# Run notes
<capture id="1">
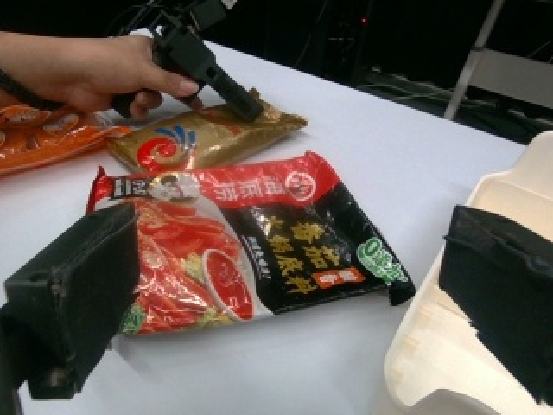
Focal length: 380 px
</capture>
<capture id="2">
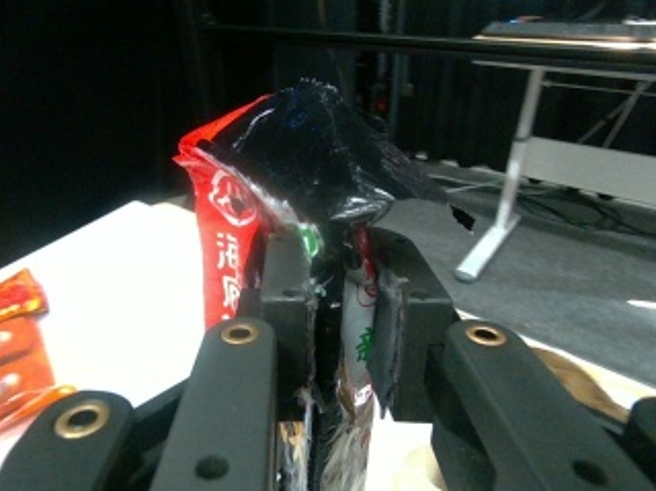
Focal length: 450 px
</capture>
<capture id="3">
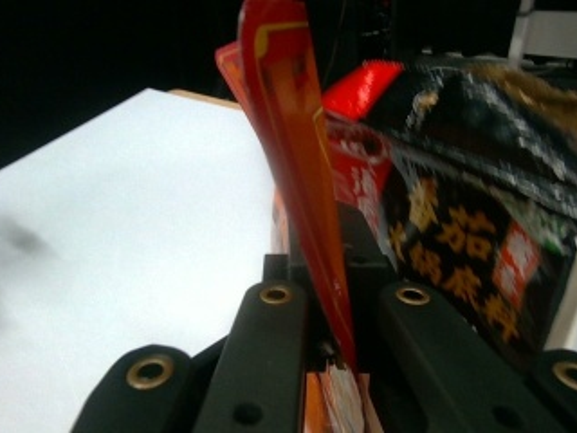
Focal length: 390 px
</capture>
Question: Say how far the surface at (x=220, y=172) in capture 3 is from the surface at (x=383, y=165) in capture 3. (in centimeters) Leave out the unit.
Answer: 34.7

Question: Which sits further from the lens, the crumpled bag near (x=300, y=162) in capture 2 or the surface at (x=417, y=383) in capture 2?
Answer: crumpled bag near (x=300, y=162) in capture 2

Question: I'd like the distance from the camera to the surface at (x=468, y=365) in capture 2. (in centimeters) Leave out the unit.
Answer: 6.8

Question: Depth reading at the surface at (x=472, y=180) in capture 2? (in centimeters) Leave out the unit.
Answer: 219.0

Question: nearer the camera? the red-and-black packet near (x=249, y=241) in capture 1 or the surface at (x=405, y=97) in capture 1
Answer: red-and-black packet near (x=249, y=241) in capture 1

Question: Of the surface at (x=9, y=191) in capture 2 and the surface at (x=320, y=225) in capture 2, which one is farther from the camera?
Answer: surface at (x=9, y=191) in capture 2

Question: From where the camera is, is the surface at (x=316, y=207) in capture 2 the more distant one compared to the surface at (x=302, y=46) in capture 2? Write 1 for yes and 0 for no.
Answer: 0

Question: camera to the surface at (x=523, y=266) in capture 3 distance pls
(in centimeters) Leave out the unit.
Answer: 13.5

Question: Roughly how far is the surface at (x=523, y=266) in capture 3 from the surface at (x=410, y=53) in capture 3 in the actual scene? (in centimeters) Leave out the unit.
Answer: 231.3

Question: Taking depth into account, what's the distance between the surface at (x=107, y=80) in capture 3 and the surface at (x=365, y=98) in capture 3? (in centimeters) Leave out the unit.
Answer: 139.9

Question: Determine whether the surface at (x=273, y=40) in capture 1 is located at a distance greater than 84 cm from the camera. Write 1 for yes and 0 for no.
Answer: 1

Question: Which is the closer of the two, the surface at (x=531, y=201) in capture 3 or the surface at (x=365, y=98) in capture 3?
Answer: surface at (x=531, y=201) in capture 3

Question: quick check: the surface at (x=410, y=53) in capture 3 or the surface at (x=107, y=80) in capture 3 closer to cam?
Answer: surface at (x=107, y=80) in capture 3

